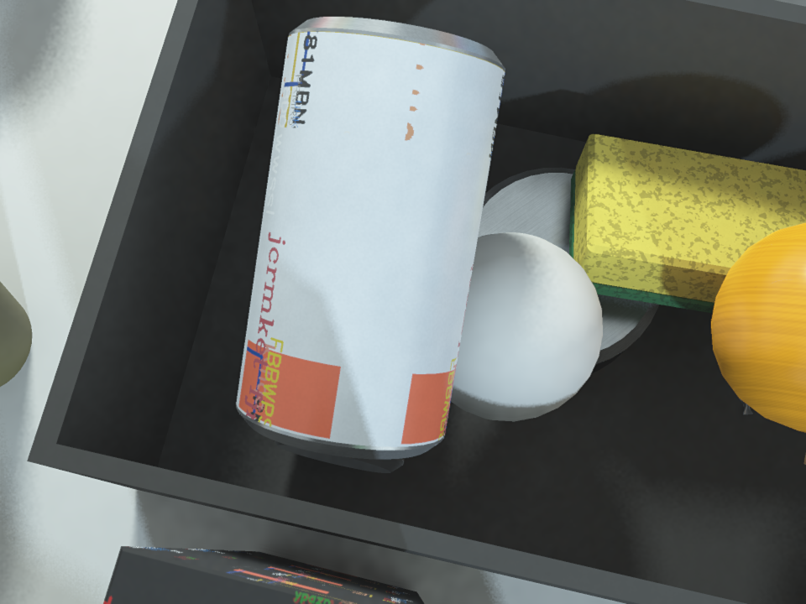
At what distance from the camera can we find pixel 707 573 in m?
0.380

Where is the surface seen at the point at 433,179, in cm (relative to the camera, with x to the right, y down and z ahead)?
(0.8, -3.4, 26.2)

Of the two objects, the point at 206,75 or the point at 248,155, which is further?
the point at 248,155

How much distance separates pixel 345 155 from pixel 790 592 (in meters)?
0.261

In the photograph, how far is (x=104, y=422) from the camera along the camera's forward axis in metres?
0.313

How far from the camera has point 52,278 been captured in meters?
0.413

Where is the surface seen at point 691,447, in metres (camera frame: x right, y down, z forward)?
(0.120, 0.061, 0.394)

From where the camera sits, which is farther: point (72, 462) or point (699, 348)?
point (699, 348)

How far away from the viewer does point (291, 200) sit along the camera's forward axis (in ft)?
0.878

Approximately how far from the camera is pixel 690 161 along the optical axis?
361mm

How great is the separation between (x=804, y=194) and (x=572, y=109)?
100 mm

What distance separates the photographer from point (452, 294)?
27.6 cm

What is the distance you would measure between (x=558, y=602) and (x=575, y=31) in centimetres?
22.2

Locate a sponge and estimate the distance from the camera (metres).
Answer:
(672,218), 0.345 metres

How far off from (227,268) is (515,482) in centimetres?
15.3

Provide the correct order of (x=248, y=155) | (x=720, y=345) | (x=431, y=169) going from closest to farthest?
(x=431, y=169), (x=720, y=345), (x=248, y=155)

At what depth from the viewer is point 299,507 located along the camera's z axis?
272 millimetres

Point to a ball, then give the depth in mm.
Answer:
[525, 330], 303 mm

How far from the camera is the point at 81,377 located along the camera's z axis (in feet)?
0.931
